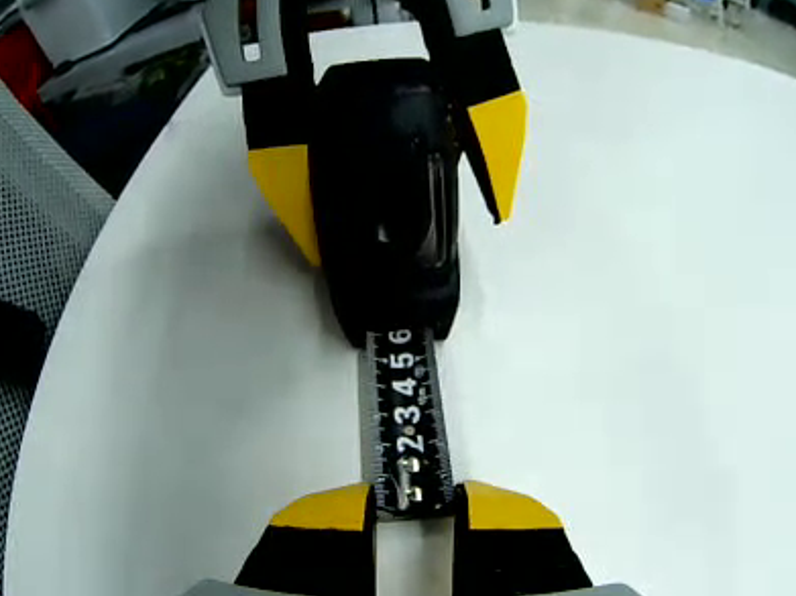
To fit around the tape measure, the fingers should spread 0.9 inches.
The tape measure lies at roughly 4.7 inches from the camera.
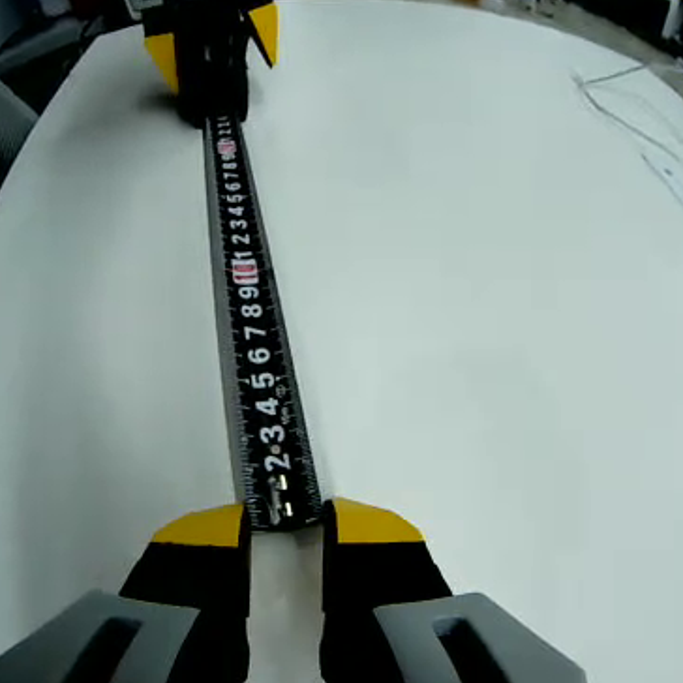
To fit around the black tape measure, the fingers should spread 1.0 inches.
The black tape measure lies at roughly 5.3 inches from the camera.
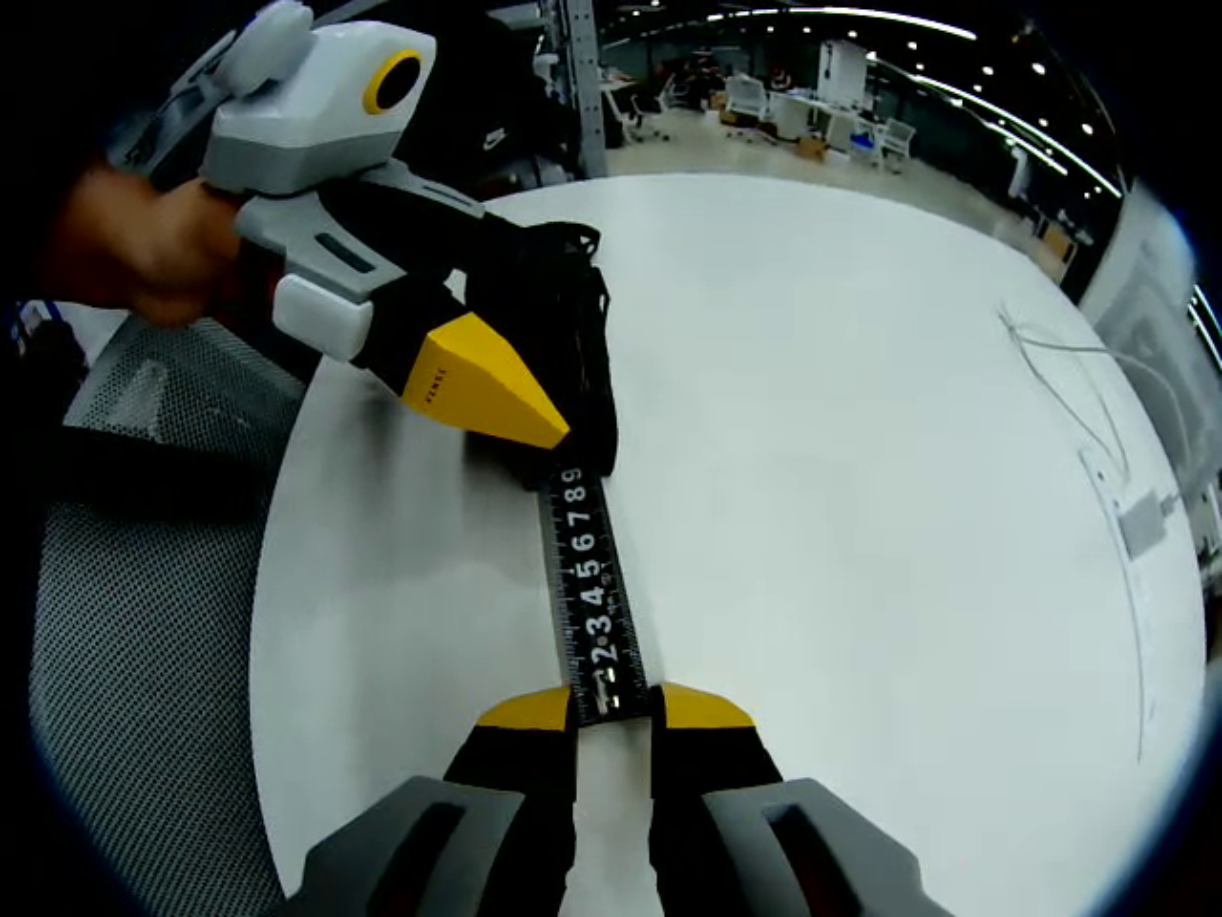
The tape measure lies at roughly 4.4 inches from the camera.
